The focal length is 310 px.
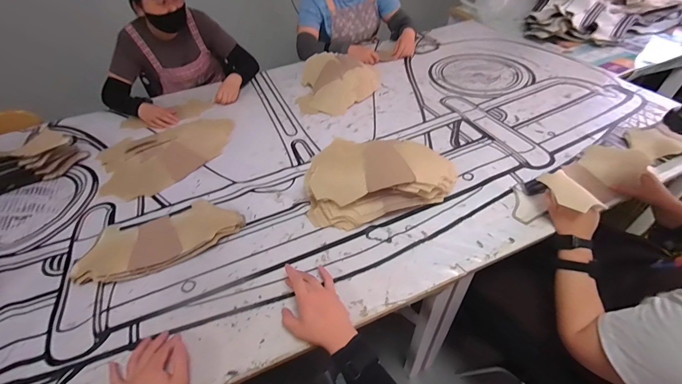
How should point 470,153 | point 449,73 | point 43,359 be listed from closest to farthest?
point 43,359 < point 470,153 < point 449,73

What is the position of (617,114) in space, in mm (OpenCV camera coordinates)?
(837, -235, 948)

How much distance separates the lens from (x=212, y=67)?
1485 mm

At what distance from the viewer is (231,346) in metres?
0.585

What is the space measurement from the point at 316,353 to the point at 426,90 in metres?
0.976

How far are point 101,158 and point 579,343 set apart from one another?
1385 millimetres

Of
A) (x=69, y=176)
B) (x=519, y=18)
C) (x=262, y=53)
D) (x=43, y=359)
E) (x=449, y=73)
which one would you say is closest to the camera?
(x=43, y=359)

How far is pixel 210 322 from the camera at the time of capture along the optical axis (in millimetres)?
620

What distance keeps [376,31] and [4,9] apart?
1.349 metres

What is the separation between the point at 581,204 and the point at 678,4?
57.81 inches

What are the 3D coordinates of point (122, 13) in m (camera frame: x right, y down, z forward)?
(-0.861, -0.703, 1.235)

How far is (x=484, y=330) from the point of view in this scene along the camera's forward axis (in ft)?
2.849

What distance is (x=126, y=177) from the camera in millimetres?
930

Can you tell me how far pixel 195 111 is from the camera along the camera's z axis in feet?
4.139

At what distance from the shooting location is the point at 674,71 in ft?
4.247

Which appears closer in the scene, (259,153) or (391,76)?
(259,153)

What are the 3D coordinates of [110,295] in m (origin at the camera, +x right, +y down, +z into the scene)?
(-0.498, 0.223, 0.677)

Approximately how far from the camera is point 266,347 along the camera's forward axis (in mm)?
577

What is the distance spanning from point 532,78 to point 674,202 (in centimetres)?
63.4

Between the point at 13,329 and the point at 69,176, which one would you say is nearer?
the point at 13,329

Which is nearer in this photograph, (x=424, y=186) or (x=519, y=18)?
(x=424, y=186)

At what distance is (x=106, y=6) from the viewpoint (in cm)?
115.2

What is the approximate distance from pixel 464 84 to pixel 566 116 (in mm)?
350
